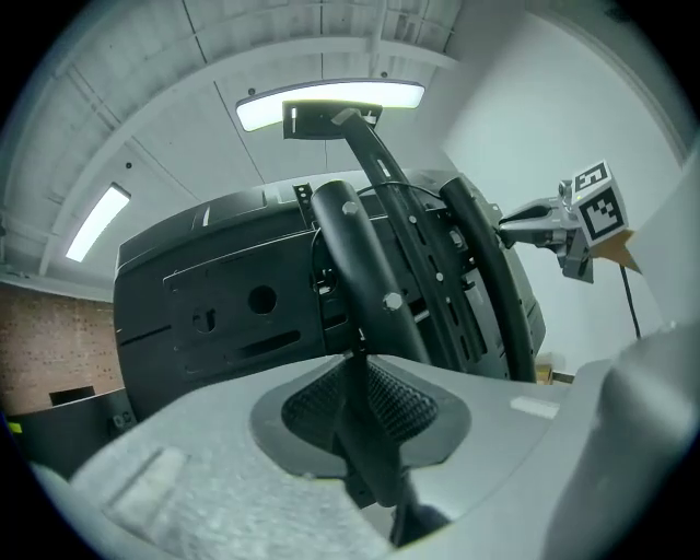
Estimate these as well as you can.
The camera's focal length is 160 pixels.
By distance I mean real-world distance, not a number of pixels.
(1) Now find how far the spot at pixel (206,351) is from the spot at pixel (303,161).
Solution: Roughly 188.4cm in a straight line.
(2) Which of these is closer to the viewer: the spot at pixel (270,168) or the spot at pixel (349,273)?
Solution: Looks like the spot at pixel (349,273).
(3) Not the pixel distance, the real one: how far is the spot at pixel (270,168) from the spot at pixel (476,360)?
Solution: Estimated: 196.7cm.
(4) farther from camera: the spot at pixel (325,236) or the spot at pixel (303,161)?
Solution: Farther: the spot at pixel (303,161)
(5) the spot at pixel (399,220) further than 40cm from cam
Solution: No.
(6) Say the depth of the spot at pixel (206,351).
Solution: It's roughly 12.7cm from the lens.
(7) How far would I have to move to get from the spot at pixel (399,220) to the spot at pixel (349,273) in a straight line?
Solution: That's roughly 12.4cm.
